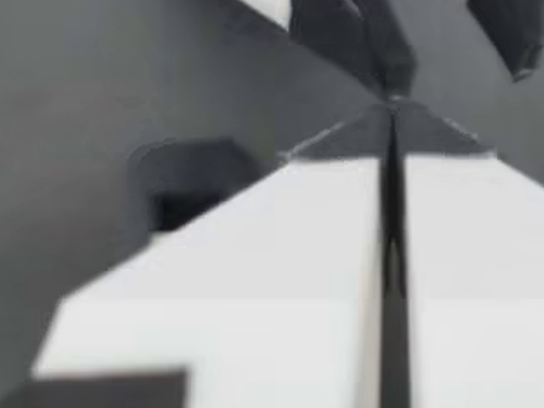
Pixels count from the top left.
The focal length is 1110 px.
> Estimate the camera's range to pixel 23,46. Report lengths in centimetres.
Looks like 55.1 centimetres.
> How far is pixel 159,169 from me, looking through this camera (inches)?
The depth is 17.4 inches.
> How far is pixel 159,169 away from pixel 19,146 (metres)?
Just about 0.100 metres.
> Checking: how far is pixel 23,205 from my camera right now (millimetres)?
Maybe 493 millimetres.
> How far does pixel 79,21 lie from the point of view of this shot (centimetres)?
55.6 centimetres or so.
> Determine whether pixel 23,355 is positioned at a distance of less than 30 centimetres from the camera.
No.
